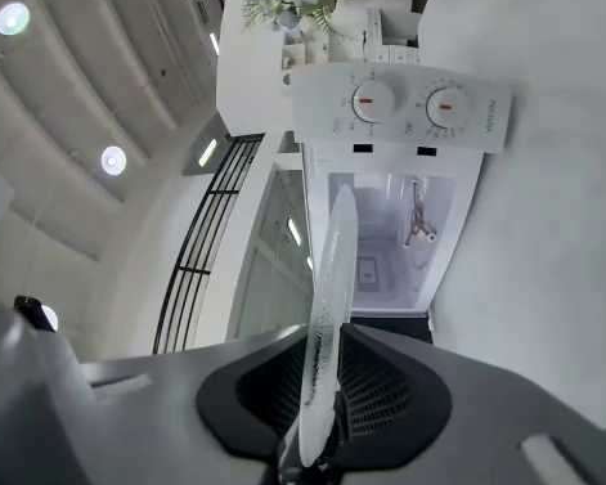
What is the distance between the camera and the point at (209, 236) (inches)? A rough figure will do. 125
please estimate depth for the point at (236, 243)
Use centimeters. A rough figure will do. 281
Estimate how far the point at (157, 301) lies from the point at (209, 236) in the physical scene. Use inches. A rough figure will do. 53
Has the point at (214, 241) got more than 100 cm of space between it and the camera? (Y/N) Y
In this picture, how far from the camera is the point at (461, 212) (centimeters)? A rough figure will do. 22
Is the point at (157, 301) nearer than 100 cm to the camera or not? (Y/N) N
